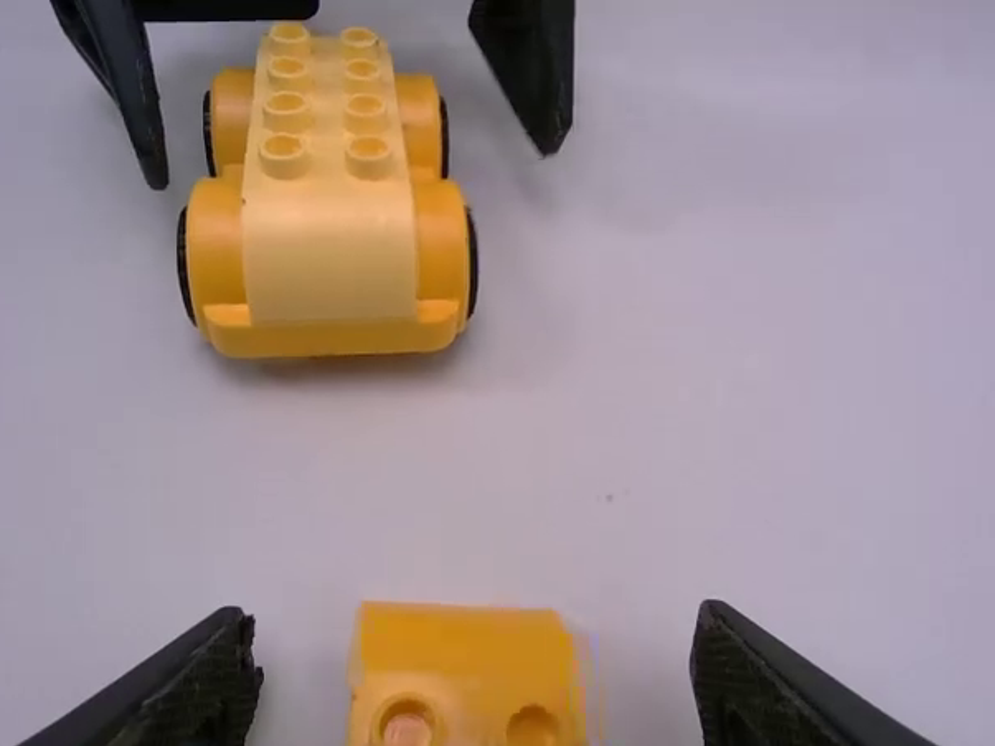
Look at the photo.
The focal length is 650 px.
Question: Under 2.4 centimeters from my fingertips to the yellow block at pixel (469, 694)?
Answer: yep

